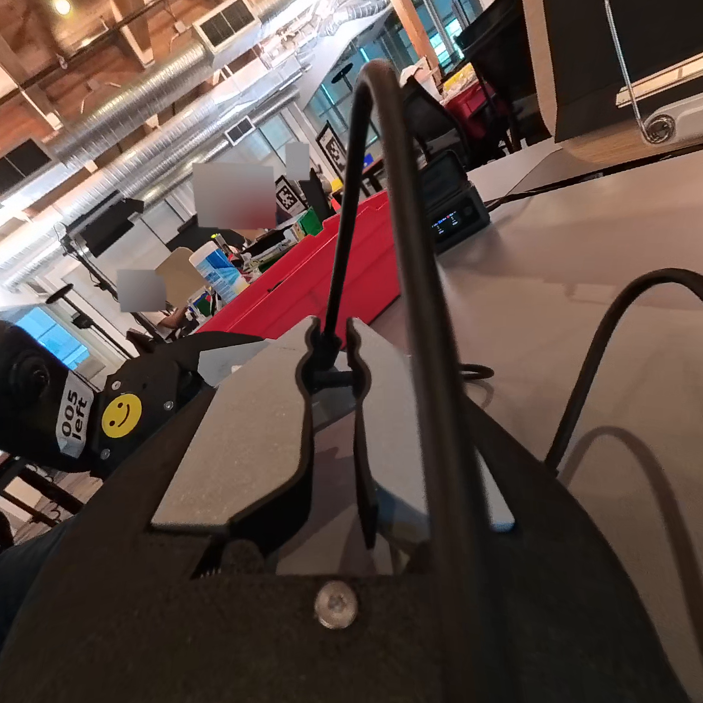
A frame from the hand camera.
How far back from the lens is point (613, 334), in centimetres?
20.8 cm
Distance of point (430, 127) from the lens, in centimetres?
238.4 cm
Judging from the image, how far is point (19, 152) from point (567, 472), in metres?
5.025 m
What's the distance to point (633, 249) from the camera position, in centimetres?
25.1 cm
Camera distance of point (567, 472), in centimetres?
16.4 cm
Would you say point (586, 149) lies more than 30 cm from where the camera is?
No
